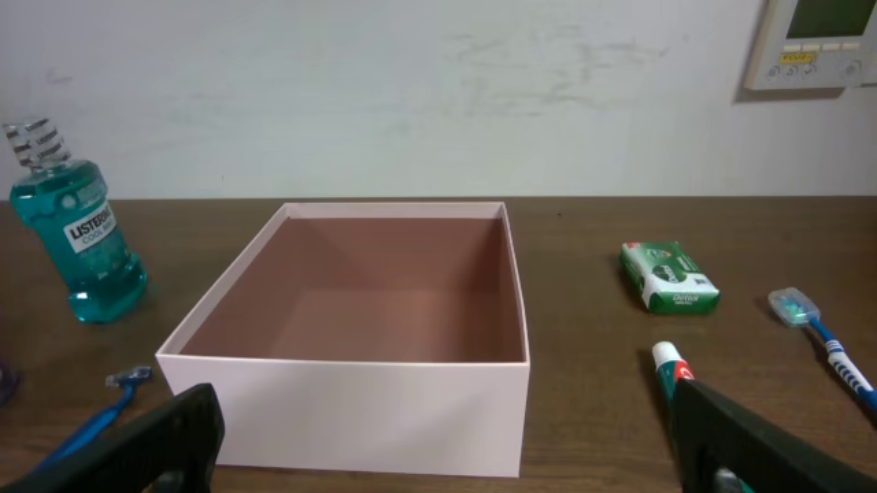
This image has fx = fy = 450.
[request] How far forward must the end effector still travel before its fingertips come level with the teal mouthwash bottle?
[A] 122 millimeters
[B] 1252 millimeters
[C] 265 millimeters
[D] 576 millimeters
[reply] C
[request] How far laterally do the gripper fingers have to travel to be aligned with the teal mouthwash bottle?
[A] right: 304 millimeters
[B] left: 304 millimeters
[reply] B
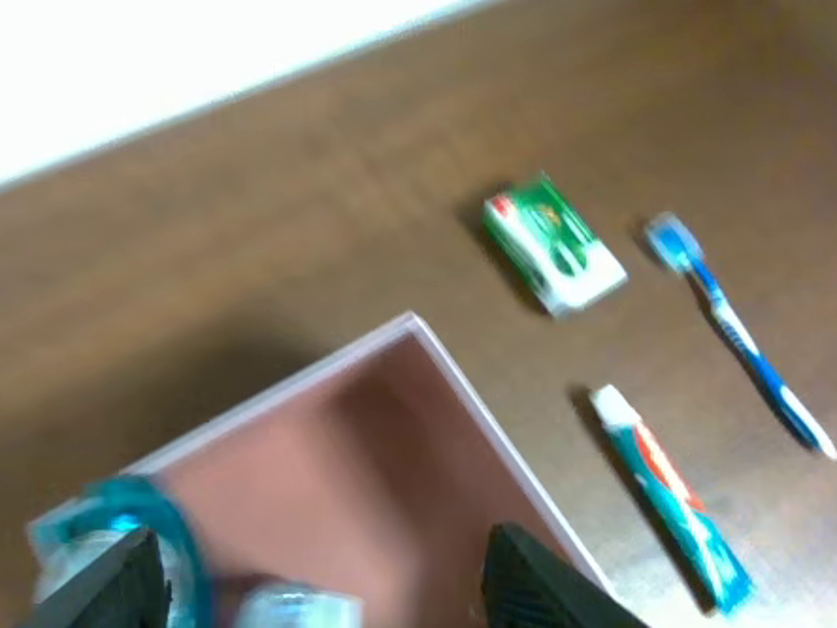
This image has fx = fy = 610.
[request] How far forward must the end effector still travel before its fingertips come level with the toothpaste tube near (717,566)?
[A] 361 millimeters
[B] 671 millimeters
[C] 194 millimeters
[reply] C
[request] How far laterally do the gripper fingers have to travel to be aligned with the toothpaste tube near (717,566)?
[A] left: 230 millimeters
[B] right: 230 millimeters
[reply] B
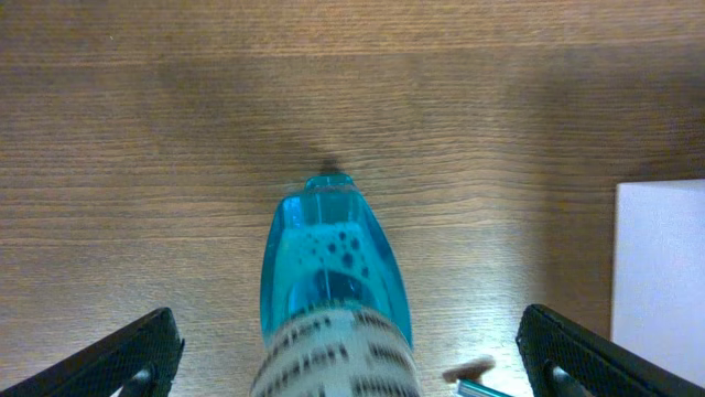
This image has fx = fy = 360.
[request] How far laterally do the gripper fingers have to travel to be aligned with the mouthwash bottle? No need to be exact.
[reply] left: 3 millimeters
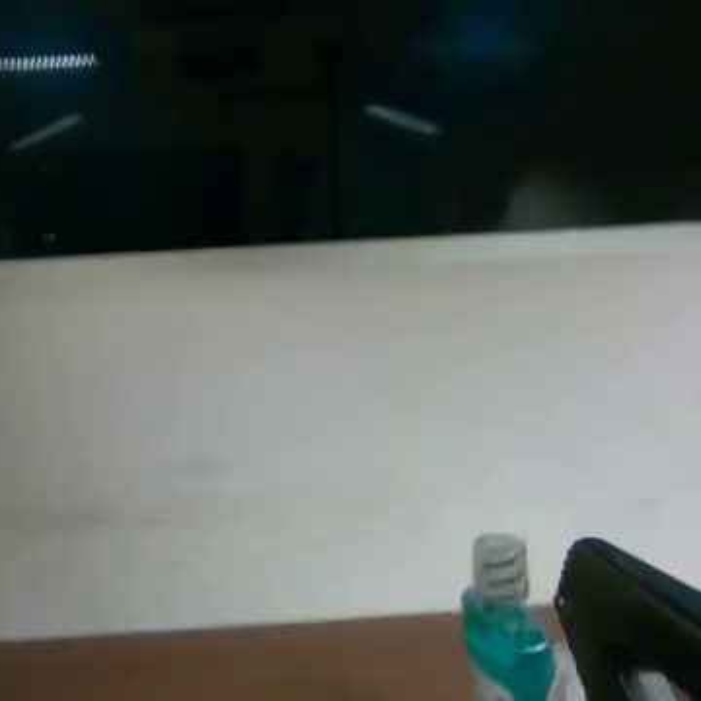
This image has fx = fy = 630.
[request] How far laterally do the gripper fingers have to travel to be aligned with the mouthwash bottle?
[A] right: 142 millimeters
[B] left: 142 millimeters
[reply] A
